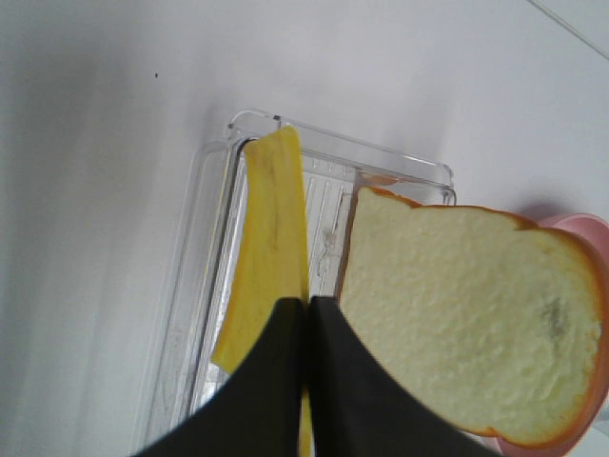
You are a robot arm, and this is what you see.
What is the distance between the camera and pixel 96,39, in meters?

0.198 meters

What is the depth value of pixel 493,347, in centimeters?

21.0 centimeters

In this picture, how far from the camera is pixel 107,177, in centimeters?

20.7 centimeters

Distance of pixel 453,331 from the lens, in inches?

8.8 inches

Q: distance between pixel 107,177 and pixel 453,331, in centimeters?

17.3 centimeters

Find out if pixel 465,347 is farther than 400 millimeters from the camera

no

